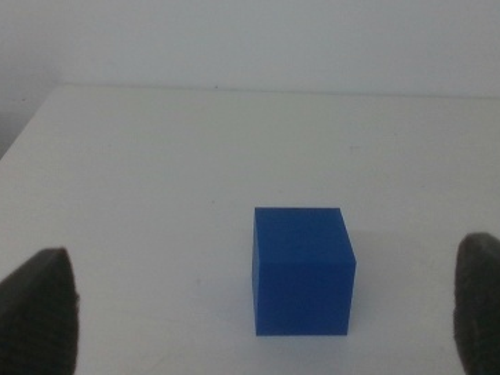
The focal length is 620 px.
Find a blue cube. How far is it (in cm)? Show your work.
Pixel: (302, 269)
Endpoints: (304, 208), (304, 335)
Span in pixels = 335 - 208 = 127 px
Physical span: about 6.9 cm
Distance = focal length * physical span / span in pixels = 620 * 6.9 / 127 = 33.7 cm
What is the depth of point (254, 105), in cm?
62.7
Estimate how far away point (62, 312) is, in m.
0.110
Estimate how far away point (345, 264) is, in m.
0.319
